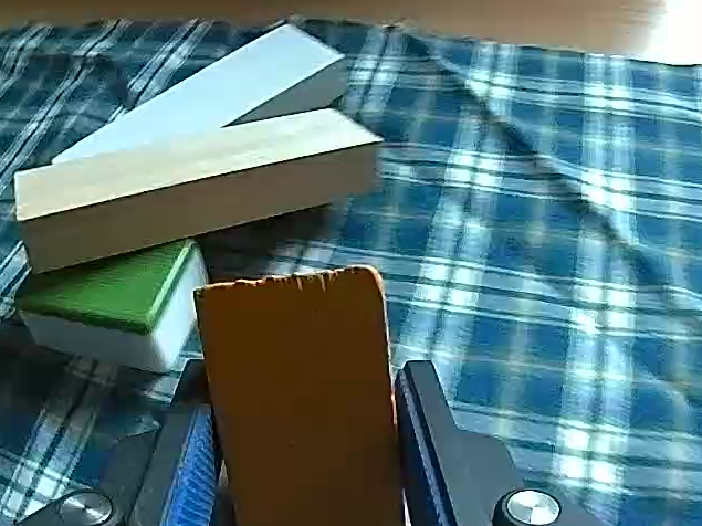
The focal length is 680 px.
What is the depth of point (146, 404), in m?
0.147
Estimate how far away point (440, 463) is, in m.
0.088
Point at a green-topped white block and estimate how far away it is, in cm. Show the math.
Position in the image: (119, 305)
Edges: (104, 261), (128, 368)
Size in the image = sqrt((128 - 104)^2 + (368 - 261)^2) = 110 px
True size: about 2.5 cm
Distance = focal length * true size / size in the image = 680 * 2.5 / 110 = 15.5 cm
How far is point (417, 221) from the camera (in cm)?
17.5
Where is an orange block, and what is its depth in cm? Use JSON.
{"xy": [302, 416], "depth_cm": 10.7}
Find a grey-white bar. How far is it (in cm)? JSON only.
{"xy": [219, 95], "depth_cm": 20.1}
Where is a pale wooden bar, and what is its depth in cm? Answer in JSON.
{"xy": [191, 183], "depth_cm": 15.2}
